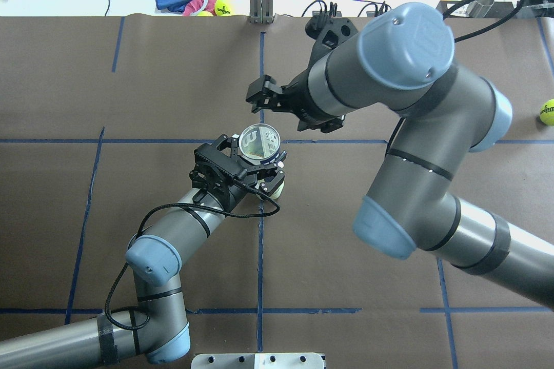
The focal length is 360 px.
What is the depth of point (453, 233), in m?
0.389
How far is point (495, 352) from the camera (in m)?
0.733
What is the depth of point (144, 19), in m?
1.026
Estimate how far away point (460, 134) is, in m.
0.370
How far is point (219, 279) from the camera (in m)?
0.779
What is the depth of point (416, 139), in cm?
38.1
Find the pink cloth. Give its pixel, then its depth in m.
(194, 6), 1.160 m
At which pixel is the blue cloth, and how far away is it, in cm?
(176, 6), 117.1 cm
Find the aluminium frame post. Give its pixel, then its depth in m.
(261, 11), 0.992 m
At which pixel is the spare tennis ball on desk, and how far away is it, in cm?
(221, 7), 112.3 cm
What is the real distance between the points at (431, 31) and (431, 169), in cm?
13.6
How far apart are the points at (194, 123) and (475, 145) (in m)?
0.676
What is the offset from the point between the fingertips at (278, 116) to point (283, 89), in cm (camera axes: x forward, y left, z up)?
-10.5, -0.5, 1.7
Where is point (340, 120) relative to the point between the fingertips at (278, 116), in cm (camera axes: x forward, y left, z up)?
-7.4, -9.2, -2.1
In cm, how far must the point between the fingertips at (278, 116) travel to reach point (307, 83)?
16.4
